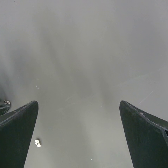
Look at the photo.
**Question:** side-to-side offset of the pale nut at (38, 143) from fingertips
**Answer:** Left 3 in.

**Question:** Estimate the camera's range to the pale nut at (38, 143).
**Answer:** 11 in.

